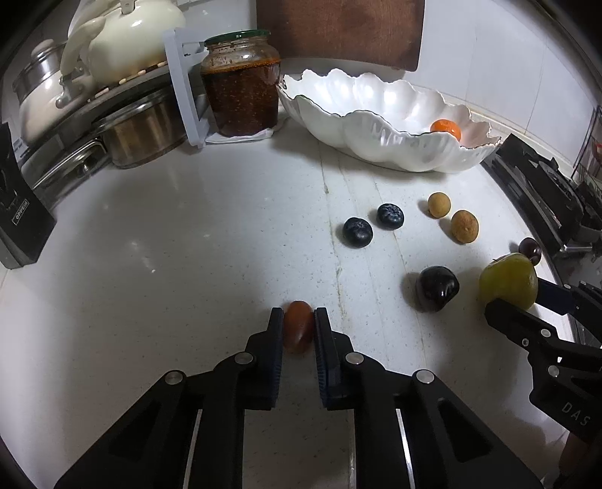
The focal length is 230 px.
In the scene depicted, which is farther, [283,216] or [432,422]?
[283,216]

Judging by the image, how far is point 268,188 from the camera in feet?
0.67

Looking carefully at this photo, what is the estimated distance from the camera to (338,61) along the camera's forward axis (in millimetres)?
290

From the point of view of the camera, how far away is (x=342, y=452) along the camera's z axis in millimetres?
84

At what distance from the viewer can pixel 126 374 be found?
0.10 meters

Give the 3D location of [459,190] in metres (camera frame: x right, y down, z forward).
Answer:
(0.181, -0.073, 0.205)

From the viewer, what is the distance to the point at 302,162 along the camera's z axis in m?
0.23

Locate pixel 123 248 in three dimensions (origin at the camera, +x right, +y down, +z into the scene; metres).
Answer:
(-0.159, -0.006, 0.167)

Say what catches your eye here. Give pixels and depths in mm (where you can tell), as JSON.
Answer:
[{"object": "cream kettle", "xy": [131, 41]}, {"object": "small orange-red fruit", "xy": [299, 329], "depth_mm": 112}]

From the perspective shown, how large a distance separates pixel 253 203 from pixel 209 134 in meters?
0.17

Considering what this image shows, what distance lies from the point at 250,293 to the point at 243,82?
23.5 centimetres

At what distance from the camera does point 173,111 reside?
236 millimetres

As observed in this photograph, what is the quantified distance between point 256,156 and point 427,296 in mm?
218

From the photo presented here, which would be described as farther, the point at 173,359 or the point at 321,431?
the point at 173,359

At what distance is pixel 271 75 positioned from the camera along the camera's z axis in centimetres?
21.6

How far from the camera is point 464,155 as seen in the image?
6.03 inches

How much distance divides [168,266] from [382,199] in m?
0.18

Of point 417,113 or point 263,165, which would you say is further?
point 417,113
